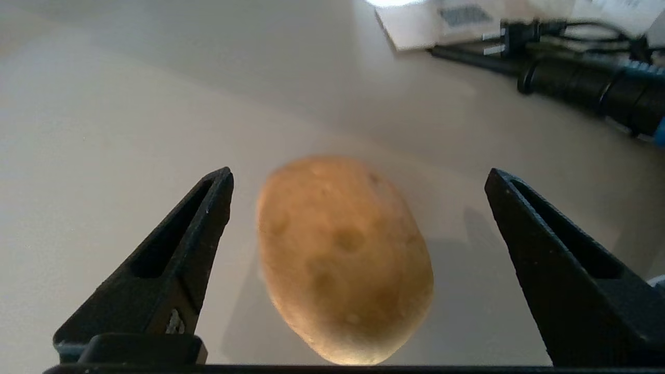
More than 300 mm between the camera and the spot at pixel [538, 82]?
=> Nope.
